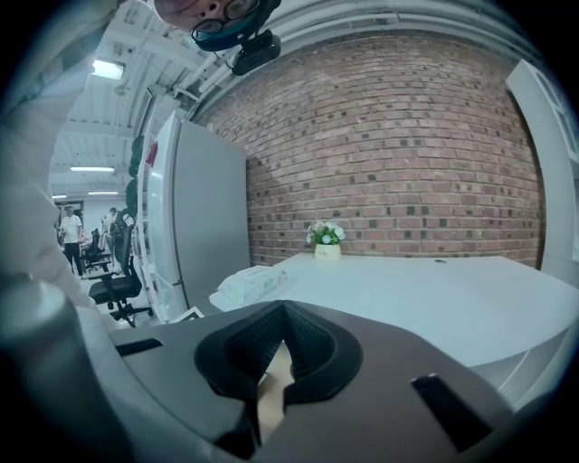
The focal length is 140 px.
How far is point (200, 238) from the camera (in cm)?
60.7
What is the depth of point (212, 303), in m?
0.295
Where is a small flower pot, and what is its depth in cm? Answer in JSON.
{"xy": [324, 251], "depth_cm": 60.2}
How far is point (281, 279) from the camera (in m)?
0.398
